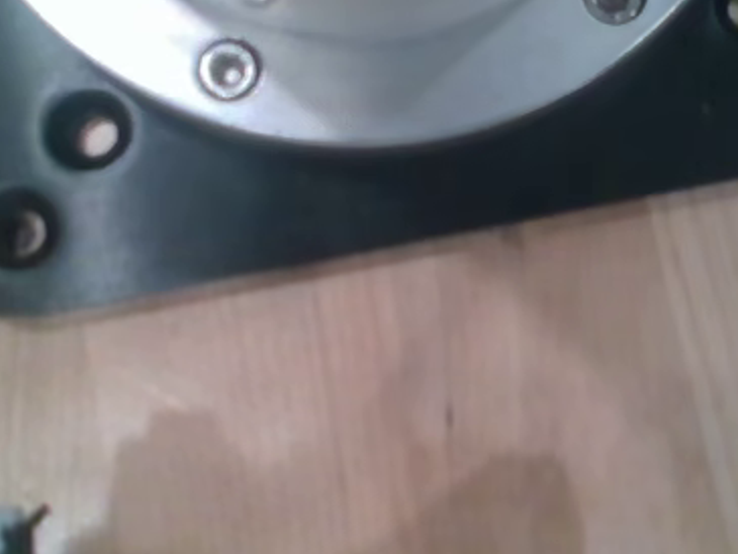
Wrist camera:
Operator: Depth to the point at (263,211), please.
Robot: 17.8 centimetres or so.
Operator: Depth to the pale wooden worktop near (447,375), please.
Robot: 18.0 centimetres or so.
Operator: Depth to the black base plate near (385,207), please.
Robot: 17.7 centimetres or so.
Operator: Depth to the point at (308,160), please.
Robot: 17.8 centimetres or so.
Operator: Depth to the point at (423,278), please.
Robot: 18.1 centimetres or so.
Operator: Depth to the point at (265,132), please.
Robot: 16.9 centimetres or so.
